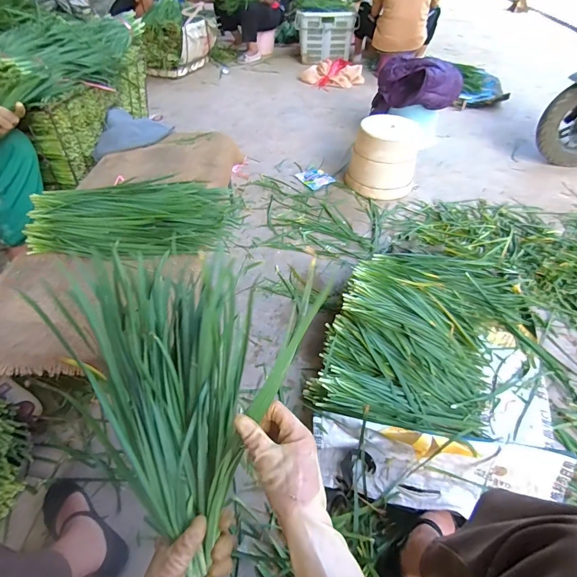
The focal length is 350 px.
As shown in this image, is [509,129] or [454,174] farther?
[509,129]

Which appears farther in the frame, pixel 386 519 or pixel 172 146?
pixel 172 146

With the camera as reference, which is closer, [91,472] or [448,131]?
[91,472]

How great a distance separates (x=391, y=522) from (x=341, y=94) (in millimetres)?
2497

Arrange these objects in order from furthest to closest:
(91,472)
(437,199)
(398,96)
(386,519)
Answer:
(398,96), (437,199), (91,472), (386,519)

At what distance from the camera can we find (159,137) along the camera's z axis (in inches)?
44.19

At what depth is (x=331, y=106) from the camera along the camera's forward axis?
2.26 m

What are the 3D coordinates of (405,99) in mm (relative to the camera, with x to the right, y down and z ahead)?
(546, -885, 1648)

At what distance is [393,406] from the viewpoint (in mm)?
819

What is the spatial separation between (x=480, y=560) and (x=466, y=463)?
0.38m

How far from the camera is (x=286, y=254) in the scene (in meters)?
1.28

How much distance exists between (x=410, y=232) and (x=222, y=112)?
1518 millimetres

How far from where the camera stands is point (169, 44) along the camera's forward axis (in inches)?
93.18

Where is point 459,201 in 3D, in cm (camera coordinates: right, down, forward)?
(72.3, -36.8, 149.5)

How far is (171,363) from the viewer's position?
1.433 feet

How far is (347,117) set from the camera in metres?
2.13

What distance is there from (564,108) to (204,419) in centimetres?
195.9

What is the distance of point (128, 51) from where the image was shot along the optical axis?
1211mm

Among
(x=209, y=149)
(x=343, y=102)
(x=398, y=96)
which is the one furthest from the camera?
(x=343, y=102)

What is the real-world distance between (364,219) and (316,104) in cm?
127.5

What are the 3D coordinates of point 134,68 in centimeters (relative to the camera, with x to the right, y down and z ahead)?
(-54.4, -78.1, 124.8)

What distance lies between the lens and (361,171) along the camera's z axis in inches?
58.63

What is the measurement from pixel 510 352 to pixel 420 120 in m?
1.21
